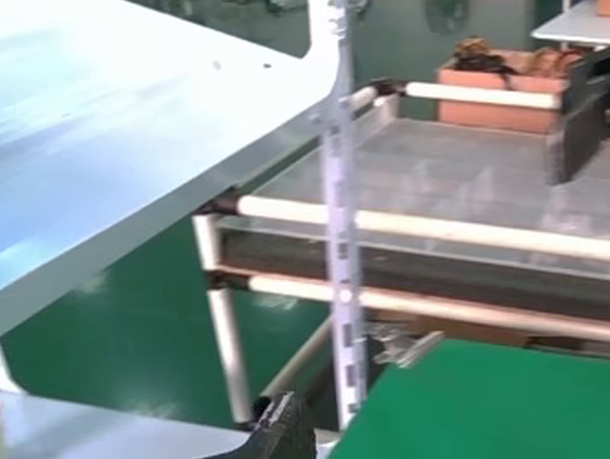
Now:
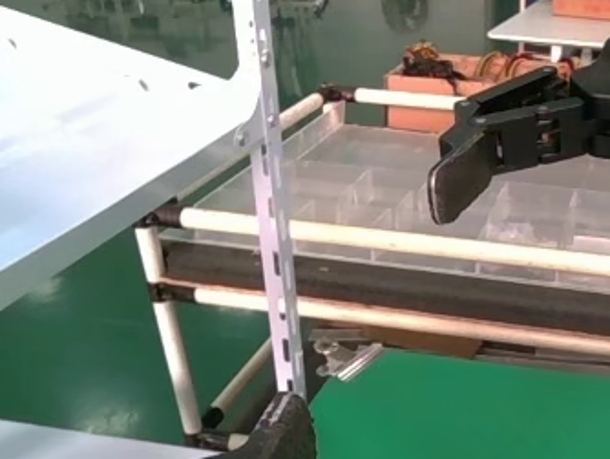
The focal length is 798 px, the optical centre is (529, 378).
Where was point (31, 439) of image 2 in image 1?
[93, 421]
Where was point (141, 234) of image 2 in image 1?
[200, 222]
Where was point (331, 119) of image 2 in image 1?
[383, 113]
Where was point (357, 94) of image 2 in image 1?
[409, 88]
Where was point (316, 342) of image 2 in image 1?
[374, 330]
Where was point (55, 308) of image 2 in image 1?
[103, 300]
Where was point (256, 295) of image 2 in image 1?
[312, 283]
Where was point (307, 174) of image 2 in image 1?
[362, 165]
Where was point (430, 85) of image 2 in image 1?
[481, 79]
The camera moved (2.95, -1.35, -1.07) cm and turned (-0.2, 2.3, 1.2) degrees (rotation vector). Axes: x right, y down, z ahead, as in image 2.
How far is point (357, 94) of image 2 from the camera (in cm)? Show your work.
Same point in image 1: (409, 88)
Lens distortion: small
With the camera's turn undone = (409, 88) rotated by (0.2, -2.3, -1.2) degrees = (370, 86)
Disparity in x = 370 - 357 = 13 px
Pixels from centre = 370 - 529 = -159 px
Depth = (focal length × move right - pixels from centre × move ahead) / disparity = (798 × 2.95 - (-159) × (-1.07)) / 13 = (2354.1 - 170.13) / 13 = 2183.97 / 13 = 168.0 cm
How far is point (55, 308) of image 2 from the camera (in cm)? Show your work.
Same point in image 1: (103, 300)
Lens distortion: small
With the camera's turn undone = (103, 300) rotated by (0.2, -2.3, -1.2) degrees = (59, 305)
Disparity in x = 59 - 55 = 4 px, too small to triangulate
Estimated depth ≈ 245.8 cm
